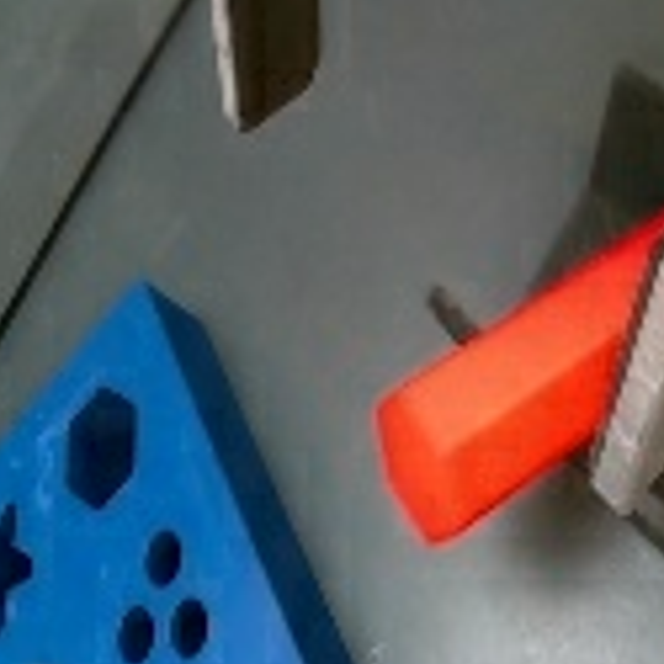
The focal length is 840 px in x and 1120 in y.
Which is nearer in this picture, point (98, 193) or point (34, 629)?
point (34, 629)

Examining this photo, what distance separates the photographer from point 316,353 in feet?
1.310

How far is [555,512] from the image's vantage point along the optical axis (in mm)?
331

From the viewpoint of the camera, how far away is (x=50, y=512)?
381mm

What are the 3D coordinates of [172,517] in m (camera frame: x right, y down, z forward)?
(-0.067, 0.059, 0.351)

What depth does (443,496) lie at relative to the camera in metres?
0.231

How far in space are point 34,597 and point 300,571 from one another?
121 mm

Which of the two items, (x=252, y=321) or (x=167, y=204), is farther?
(x=167, y=204)

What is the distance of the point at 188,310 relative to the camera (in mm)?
440

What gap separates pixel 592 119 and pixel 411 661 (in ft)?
0.634

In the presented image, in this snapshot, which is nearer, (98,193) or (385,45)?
(385,45)

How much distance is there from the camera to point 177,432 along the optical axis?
1.182 ft

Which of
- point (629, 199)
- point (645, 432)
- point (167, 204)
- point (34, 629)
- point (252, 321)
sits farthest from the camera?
point (167, 204)

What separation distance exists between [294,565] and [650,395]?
0.262 meters

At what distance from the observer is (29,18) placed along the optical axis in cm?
46.8

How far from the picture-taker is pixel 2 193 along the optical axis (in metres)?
0.479

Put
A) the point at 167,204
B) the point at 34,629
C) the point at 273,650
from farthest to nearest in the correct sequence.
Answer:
the point at 167,204, the point at 34,629, the point at 273,650

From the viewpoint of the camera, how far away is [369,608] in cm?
35.7

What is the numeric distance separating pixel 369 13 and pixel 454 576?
0.221 m

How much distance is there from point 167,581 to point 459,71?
22.2 centimetres

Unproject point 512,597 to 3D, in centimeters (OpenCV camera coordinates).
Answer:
(7.4, 8.1, 33.1)

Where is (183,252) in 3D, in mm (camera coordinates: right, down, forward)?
(-78, -31, 450)

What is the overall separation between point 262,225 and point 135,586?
0.153 metres
